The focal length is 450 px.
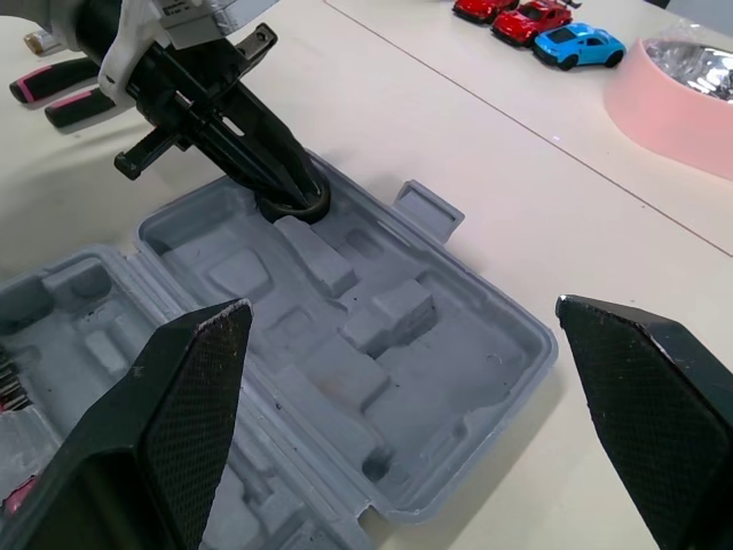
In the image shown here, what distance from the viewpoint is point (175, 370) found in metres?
0.066

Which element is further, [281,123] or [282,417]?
[281,123]

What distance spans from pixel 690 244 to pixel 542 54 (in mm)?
243

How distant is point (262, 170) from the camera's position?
0.800 ft

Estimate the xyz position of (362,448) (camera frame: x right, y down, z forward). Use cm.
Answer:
(-0.2, 6.9, 18.2)

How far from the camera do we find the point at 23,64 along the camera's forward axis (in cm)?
34.3

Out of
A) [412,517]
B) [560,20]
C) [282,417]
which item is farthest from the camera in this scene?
[560,20]

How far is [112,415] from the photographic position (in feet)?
0.197

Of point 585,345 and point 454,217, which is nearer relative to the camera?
point 585,345

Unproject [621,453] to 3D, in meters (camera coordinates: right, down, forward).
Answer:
(0.045, 0.031, 0.079)

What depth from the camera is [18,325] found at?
0.209 m

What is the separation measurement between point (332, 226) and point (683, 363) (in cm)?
21.4

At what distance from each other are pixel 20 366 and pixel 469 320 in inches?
8.26

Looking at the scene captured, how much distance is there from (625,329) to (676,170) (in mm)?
356

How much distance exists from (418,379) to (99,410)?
0.163 meters

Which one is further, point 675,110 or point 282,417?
point 675,110

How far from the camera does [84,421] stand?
0.060 meters

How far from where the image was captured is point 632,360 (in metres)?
0.074

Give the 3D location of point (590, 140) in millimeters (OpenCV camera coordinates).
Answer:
(182, -111, 367)

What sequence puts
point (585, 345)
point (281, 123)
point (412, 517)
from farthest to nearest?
1. point (281, 123)
2. point (412, 517)
3. point (585, 345)

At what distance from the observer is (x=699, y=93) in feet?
1.078

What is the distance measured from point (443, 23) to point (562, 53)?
12.7 cm

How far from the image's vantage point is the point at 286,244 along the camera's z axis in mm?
249
